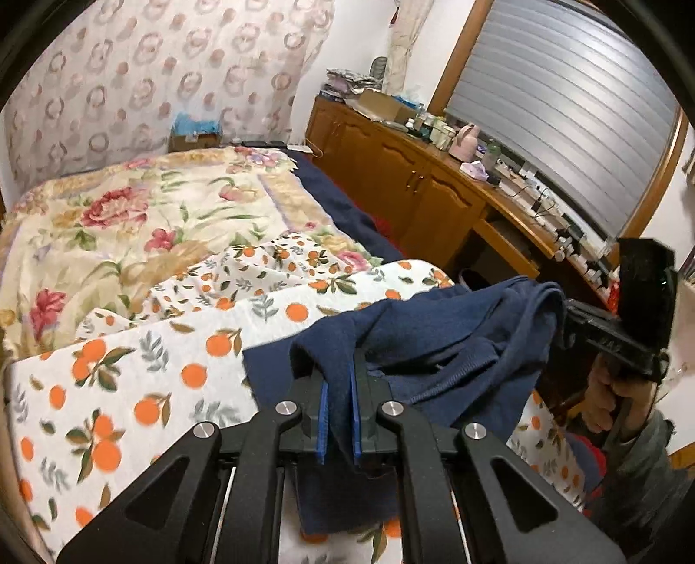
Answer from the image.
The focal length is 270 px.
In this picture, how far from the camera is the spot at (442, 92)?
129.0 cm
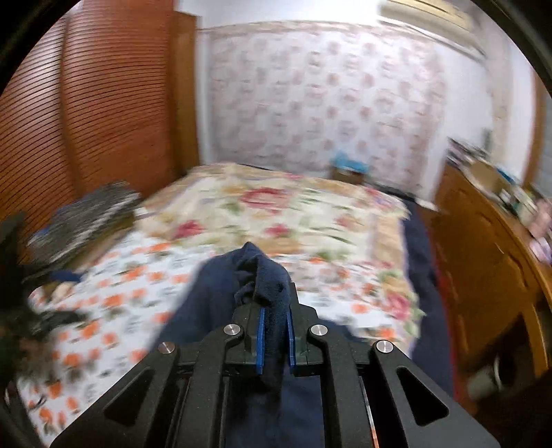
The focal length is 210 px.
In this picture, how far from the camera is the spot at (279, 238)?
80.4 cm
